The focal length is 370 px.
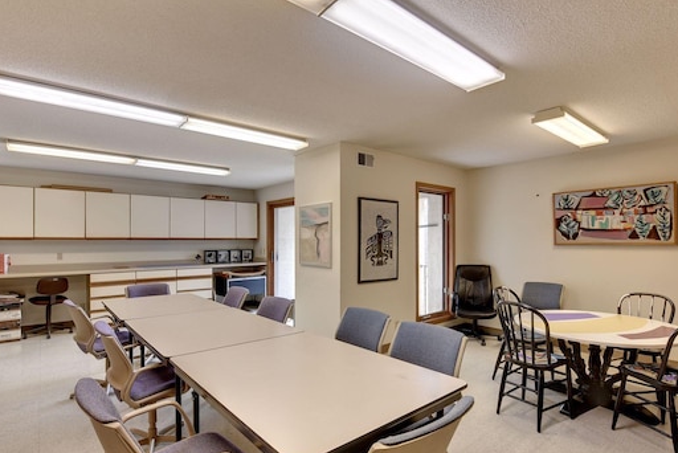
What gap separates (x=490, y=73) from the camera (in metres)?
2.24

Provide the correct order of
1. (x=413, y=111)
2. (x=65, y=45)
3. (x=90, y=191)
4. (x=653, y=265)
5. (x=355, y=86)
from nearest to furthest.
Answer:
(x=65, y=45)
(x=355, y=86)
(x=413, y=111)
(x=653, y=265)
(x=90, y=191)

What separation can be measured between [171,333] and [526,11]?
2798 millimetres

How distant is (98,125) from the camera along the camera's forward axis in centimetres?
339

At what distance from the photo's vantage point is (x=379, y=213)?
4397 millimetres

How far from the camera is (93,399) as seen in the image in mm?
1240

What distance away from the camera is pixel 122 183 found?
6140 mm

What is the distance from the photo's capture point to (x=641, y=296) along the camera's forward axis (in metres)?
3.74

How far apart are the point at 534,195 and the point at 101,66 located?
485cm

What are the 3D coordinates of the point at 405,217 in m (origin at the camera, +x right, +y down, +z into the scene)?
(0.86, -0.10, 4.74)

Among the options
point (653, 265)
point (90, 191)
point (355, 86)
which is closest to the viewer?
point (355, 86)

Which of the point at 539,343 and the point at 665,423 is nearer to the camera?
the point at 665,423

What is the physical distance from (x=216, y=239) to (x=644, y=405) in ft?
21.0

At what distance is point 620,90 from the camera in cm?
265

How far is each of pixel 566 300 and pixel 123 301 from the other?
16.8ft

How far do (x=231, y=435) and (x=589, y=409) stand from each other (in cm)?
280

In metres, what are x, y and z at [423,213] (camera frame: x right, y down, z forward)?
(1.28, -0.18, 5.63)

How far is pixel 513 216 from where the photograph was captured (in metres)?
5.12

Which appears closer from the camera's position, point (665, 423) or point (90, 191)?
point (665, 423)

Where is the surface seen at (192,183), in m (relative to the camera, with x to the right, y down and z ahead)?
(-2.71, -0.78, 6.83)

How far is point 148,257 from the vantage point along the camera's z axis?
6.44 meters

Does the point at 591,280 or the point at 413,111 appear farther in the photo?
the point at 591,280

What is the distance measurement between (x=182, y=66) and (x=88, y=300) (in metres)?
4.74
